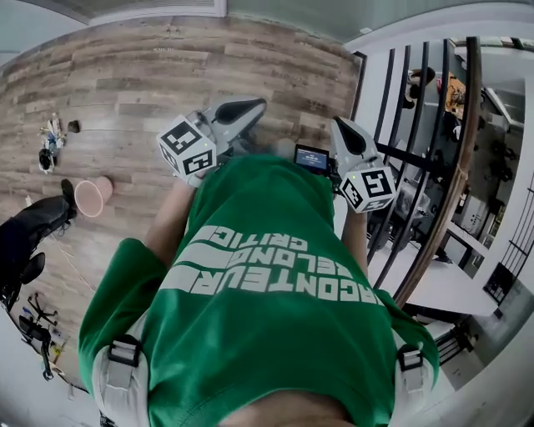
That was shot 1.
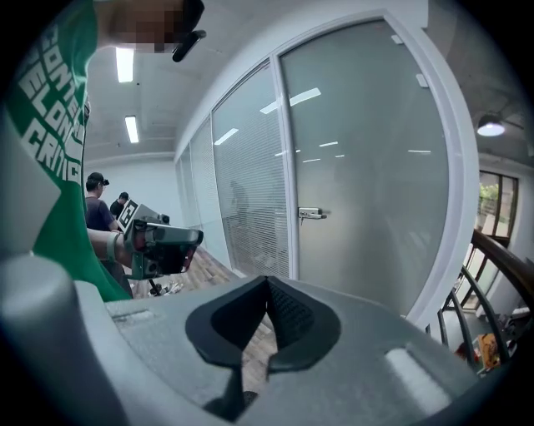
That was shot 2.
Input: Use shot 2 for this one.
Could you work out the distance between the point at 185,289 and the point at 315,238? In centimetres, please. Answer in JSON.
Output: {"answer_cm": 180.9}
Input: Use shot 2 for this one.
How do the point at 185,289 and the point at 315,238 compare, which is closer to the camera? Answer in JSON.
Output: {"answer": "point at 315,238"}
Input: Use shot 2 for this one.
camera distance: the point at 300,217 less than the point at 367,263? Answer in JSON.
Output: {"answer": false}
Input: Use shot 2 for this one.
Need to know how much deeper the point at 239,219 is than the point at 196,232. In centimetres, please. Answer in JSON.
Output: {"answer_cm": 114.6}
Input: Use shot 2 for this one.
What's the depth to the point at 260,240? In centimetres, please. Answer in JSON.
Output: {"answer_cm": 117.2}
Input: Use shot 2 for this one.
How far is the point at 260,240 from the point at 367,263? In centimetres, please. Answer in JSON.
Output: {"answer_cm": 86.7}
